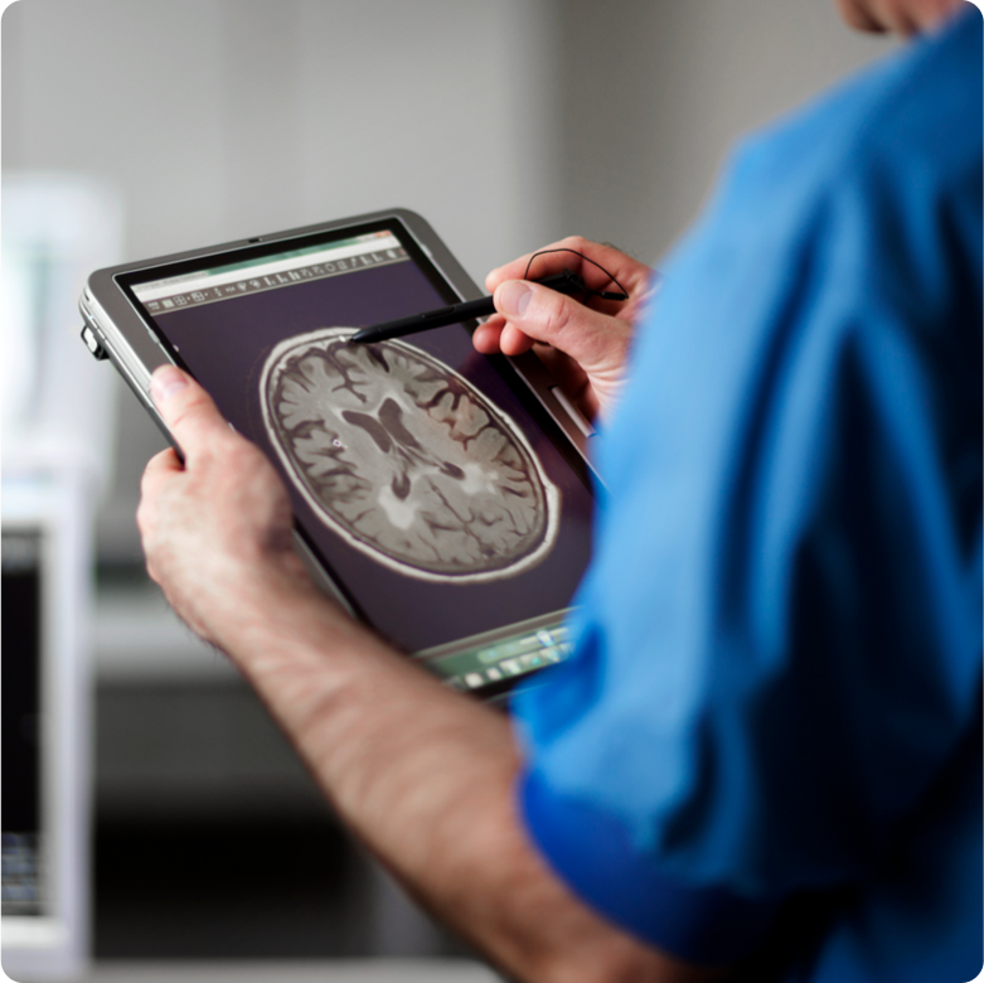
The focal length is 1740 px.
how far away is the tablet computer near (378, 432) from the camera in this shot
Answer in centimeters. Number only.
82.9
